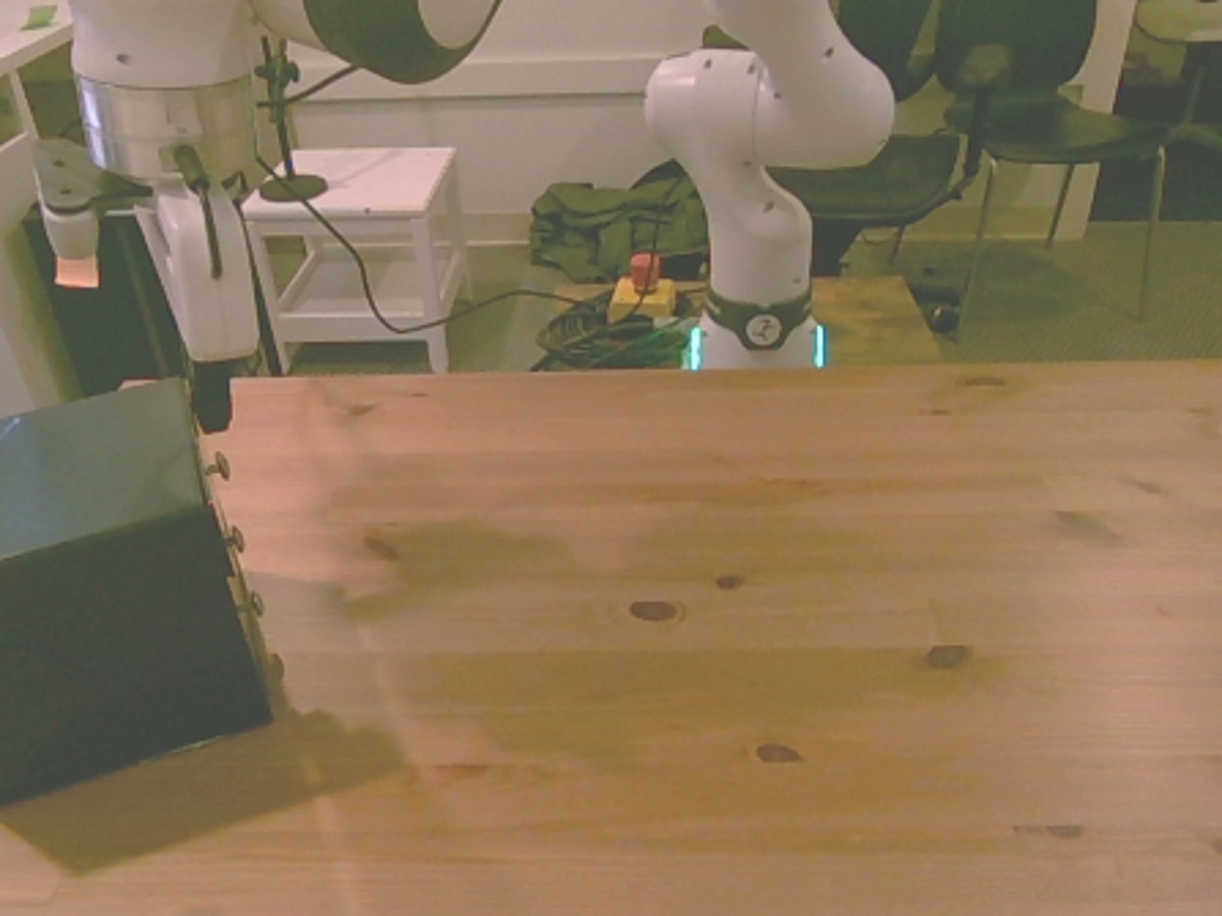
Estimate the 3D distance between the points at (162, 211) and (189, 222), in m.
0.02
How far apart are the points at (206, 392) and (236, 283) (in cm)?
13.9
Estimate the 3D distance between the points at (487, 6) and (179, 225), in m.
0.19
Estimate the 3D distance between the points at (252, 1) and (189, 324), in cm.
17.6
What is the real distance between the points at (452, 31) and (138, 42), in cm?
15.0
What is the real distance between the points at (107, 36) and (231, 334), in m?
0.15
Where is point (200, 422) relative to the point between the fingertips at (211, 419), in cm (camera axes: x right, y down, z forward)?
-0.3, 0.2, -1.1
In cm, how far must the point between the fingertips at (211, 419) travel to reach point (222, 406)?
1.8
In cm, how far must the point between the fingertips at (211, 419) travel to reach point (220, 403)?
2.0
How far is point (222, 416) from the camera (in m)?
0.67
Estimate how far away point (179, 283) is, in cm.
52.2
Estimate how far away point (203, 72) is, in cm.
52.6
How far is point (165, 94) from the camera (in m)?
0.52
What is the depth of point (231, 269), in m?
0.53
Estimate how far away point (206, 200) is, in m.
0.50
